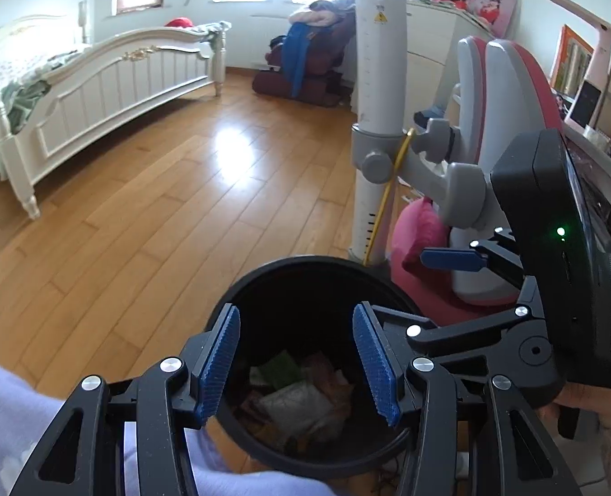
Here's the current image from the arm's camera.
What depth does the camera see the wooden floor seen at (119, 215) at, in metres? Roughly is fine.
0.9 metres
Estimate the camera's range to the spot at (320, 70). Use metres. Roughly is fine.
1.9 metres
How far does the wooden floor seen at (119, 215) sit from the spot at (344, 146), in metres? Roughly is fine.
1.3 metres
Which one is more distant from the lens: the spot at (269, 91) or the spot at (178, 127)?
The spot at (269, 91)
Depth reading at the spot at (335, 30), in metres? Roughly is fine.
1.7 metres
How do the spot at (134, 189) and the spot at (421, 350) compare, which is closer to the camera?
The spot at (421, 350)
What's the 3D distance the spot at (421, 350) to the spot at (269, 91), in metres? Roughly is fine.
2.4 metres
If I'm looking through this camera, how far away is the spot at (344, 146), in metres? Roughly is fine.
1.6 metres
